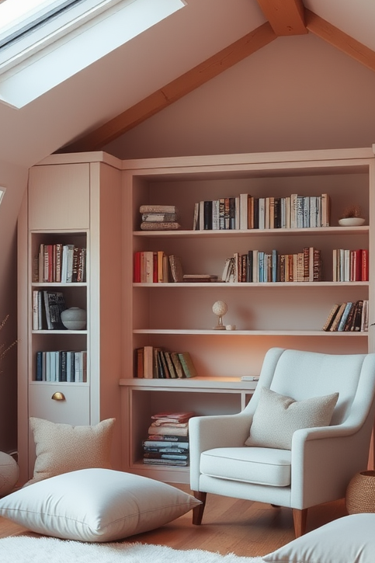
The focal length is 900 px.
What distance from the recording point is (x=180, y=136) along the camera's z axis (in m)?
6.15

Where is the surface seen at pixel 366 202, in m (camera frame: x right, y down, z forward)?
(1.15, -0.50, 5.84)

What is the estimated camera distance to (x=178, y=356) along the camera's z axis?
19.2 feet

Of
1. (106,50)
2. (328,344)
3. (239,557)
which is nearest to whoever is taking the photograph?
(239,557)

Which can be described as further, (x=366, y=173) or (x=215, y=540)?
(x=366, y=173)

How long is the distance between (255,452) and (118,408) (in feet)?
5.24

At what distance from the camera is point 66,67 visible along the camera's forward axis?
4932 mm

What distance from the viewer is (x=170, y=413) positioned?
5913 mm

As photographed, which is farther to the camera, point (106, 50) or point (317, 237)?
point (317, 237)

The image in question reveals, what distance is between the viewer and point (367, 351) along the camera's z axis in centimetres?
572

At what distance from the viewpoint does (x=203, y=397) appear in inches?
237

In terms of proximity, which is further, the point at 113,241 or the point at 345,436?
the point at 113,241

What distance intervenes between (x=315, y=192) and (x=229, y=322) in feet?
3.33

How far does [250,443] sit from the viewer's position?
15.4 feet

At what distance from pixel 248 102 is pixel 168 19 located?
3.78 ft

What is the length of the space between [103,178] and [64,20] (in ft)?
3.49

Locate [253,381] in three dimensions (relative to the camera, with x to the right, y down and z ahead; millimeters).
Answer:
(412, 626, 5568)

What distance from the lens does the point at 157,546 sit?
12.7 feet

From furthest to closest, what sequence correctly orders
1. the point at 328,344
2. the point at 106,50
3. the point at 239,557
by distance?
1. the point at 328,344
2. the point at 106,50
3. the point at 239,557

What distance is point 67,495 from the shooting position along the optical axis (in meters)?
4.04

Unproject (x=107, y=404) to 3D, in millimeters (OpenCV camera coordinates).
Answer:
(-502, 775, 5578)

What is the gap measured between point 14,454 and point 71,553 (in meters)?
2.20

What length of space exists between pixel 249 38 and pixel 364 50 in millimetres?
746
